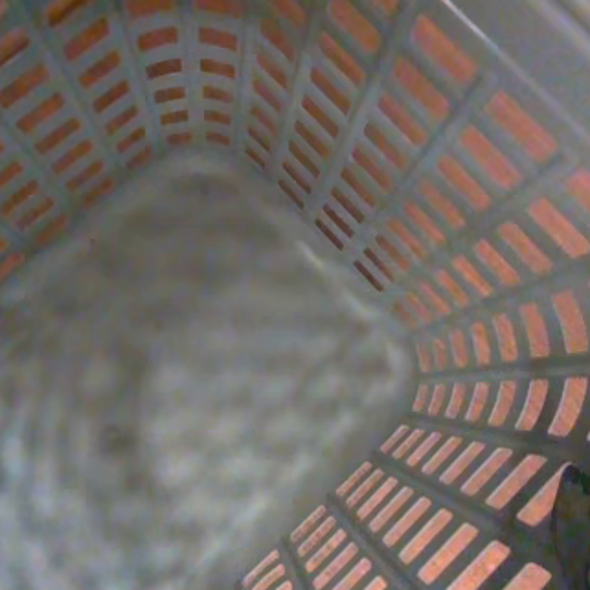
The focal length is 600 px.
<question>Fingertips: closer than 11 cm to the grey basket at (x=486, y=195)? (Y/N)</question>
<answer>N.</answer>
